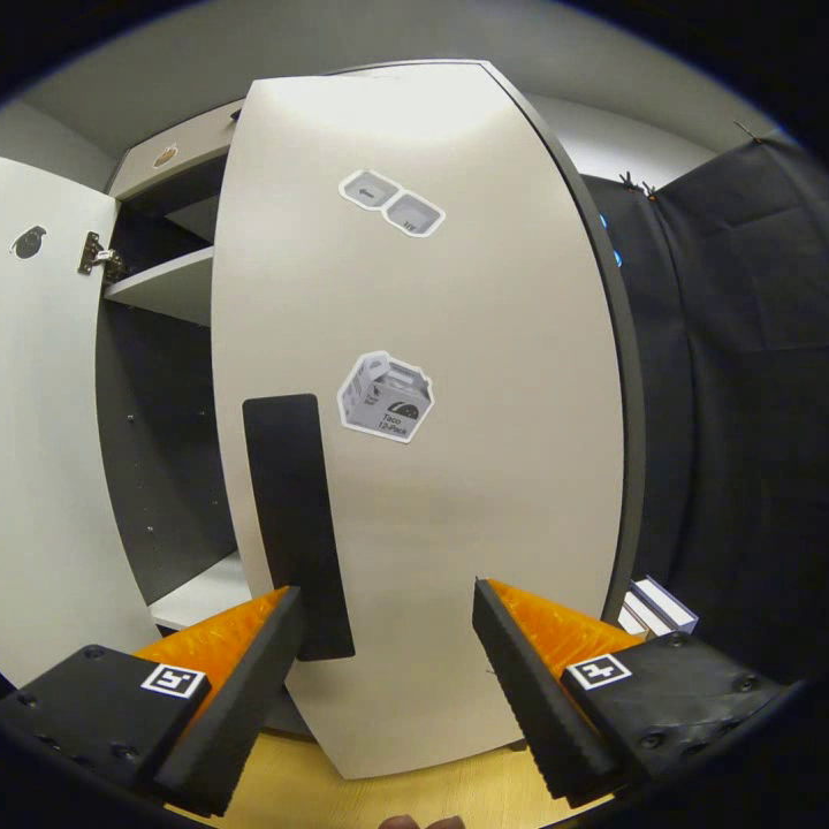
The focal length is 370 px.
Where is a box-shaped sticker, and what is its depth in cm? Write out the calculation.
Location: (387, 397)
Opposite edges: (346, 380), (423, 417)
Size in the image = √((423 − 346)² + (417 − 380)²) = 85 px
Real size ≈ 5.1 cm
Depth = focal length × real size / size in the image = 370 × 5.1 / 85 = 22.2 cm
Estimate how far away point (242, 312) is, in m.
0.206
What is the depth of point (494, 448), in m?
0.212
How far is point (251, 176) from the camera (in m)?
0.204
